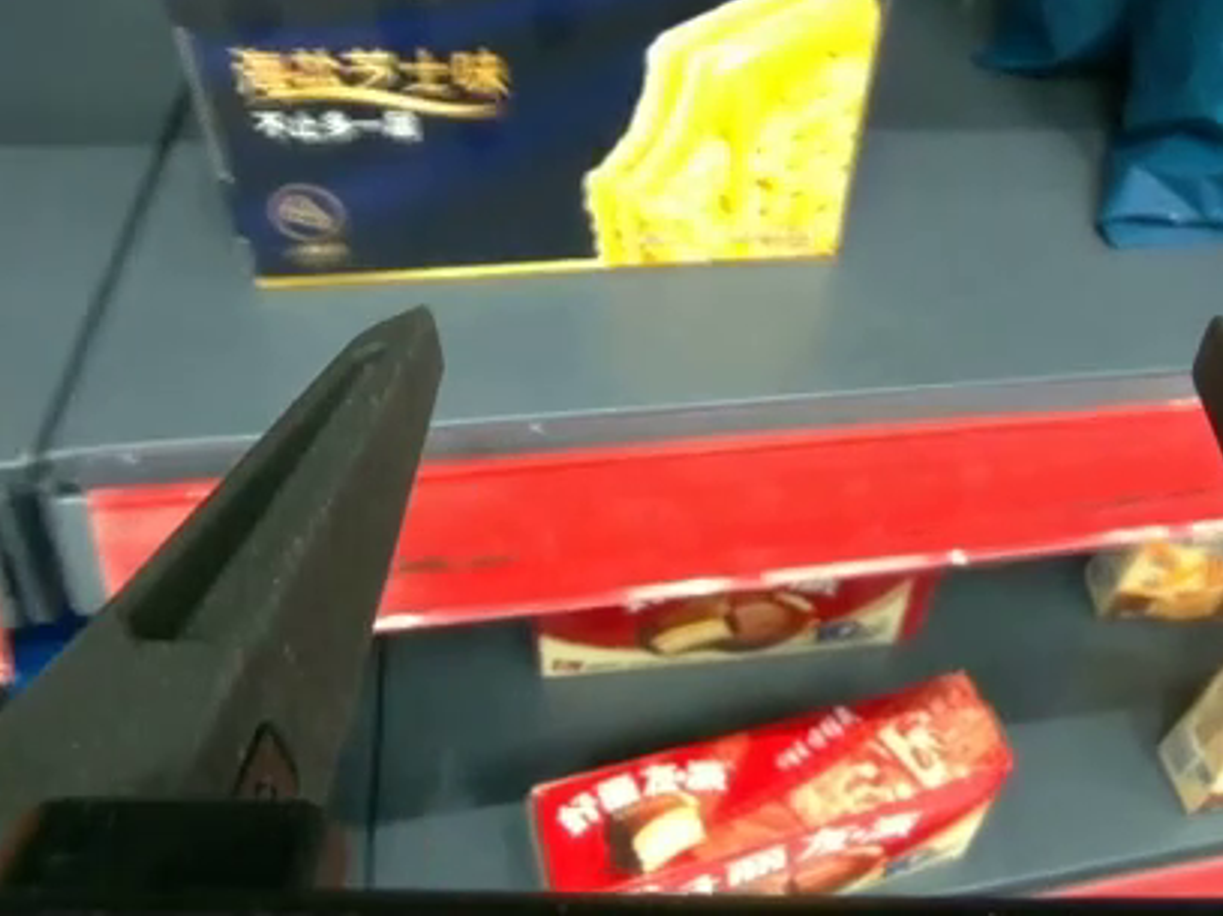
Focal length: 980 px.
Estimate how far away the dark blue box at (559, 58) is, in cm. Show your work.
Actual span ≈ 16.8 cm
Edge pixels: (181, 58), (875, 58)
Span in pixels = 875 - 181 = 694 px
Distance = focal length * actual span / span in pixels = 980 * 16.8 / 694 = 23.7 cm
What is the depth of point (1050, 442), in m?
0.266
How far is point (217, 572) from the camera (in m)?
0.079
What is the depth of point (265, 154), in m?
0.239
